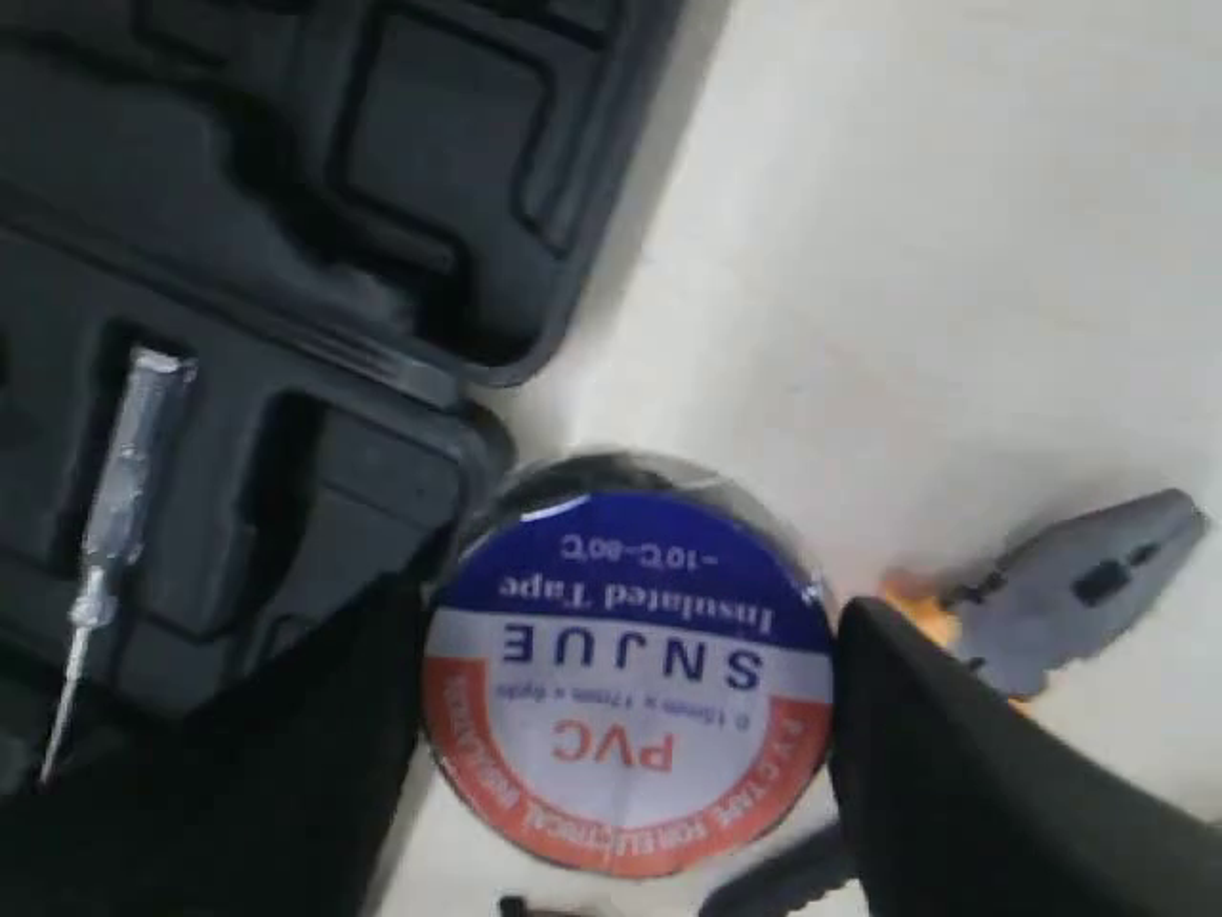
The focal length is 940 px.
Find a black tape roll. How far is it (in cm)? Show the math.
Pixel: (631, 661)
Edges: (422, 683), (833, 683)
Size in pixels = 833 − 422 = 411 px
Physical size ≈ 5.0 cm
Depth = focal length × physical size / size in pixels = 940 × 5.0 / 411 = 11.4 cm
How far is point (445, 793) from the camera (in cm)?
24.4
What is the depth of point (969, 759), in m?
0.081
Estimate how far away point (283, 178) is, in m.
0.192
